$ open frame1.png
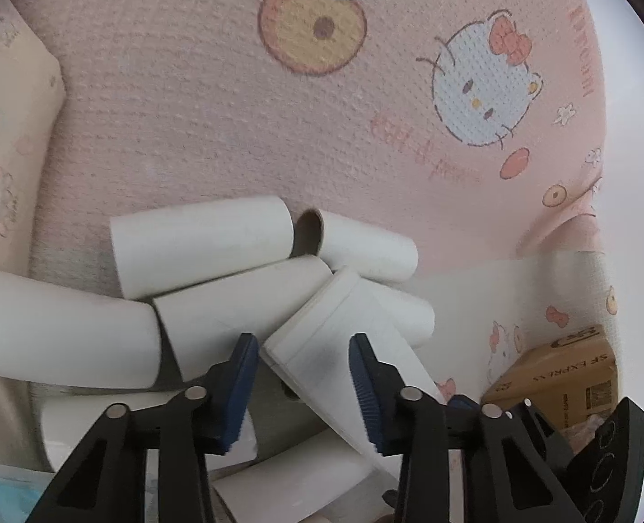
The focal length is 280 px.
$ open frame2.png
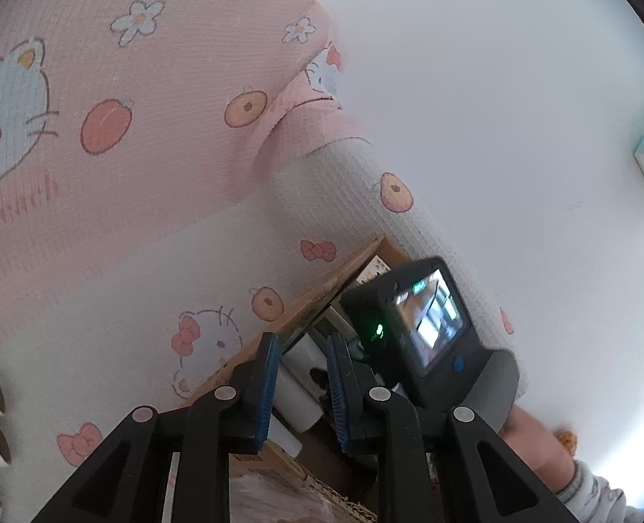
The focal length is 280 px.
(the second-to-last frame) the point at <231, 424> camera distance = 68 millimetres
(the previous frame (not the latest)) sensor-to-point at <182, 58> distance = 95 millimetres
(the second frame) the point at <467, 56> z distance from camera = 345 millimetres
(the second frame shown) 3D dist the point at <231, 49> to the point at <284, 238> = 298 millimetres
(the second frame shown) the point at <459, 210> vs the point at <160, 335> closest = the point at <160, 335>
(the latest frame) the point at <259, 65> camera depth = 319 millimetres
